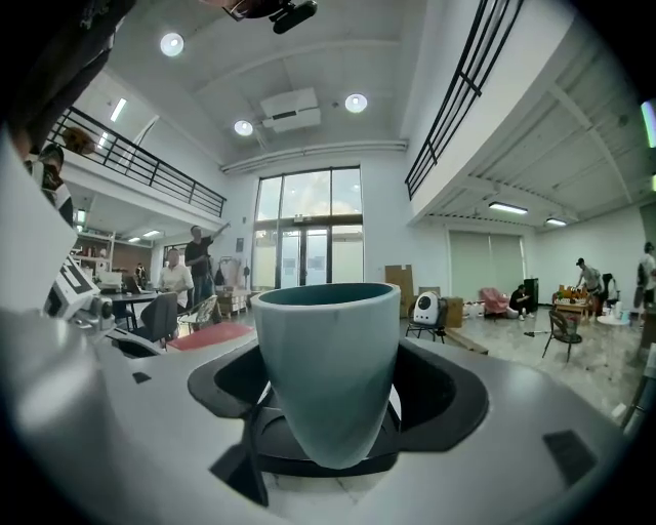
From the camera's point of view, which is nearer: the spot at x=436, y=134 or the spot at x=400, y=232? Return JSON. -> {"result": "spot at x=436, y=134"}
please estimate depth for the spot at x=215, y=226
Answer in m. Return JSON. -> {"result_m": 4.37}
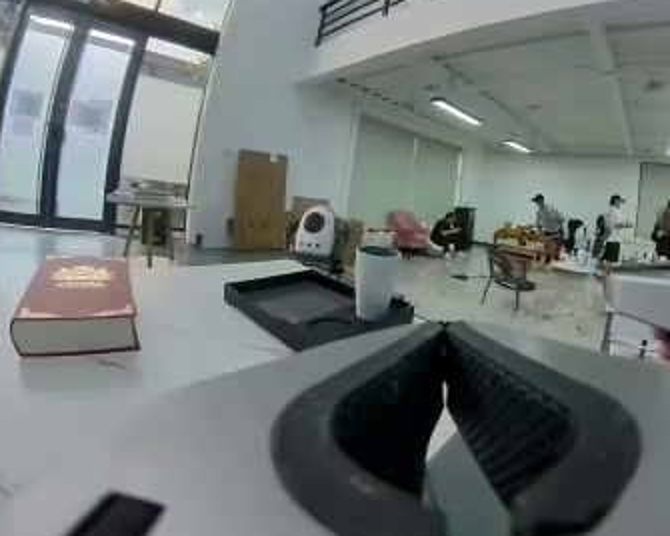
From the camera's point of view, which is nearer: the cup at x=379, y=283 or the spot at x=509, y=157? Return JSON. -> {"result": "cup at x=379, y=283"}
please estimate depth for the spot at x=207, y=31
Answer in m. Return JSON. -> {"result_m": 3.27}
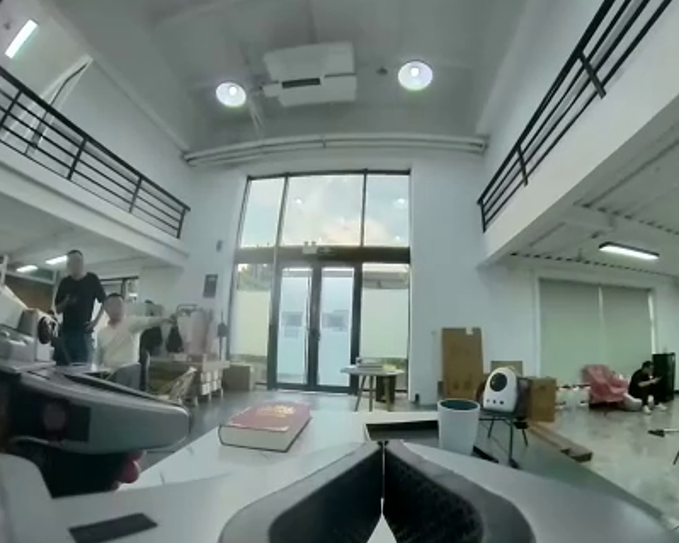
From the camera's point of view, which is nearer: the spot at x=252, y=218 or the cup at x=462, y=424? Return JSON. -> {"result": "cup at x=462, y=424"}
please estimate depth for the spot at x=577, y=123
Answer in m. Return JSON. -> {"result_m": 1.71}
